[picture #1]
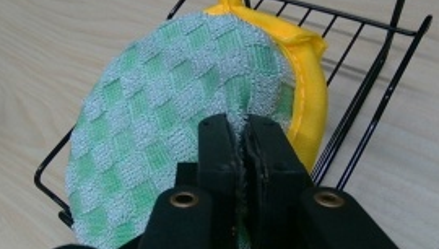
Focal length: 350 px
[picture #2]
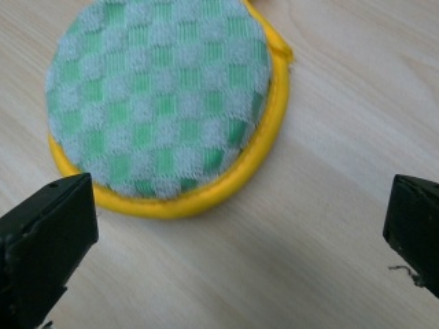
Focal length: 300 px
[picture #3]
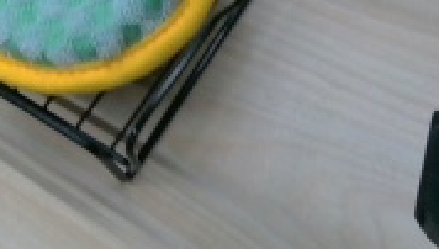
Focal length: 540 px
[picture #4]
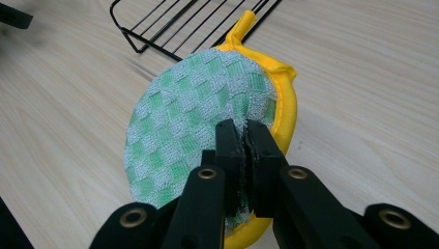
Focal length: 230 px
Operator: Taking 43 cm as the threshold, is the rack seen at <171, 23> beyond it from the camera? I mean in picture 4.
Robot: nope
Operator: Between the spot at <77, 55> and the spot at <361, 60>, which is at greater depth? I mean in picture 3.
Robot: spot at <361, 60>
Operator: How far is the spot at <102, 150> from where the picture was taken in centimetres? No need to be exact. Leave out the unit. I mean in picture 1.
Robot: 15
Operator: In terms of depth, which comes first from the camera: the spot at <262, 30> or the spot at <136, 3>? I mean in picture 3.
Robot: spot at <136, 3>
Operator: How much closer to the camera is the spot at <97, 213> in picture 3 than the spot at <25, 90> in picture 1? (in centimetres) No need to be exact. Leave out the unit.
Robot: 9
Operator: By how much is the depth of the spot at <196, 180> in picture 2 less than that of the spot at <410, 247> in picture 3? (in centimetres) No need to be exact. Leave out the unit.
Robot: 9
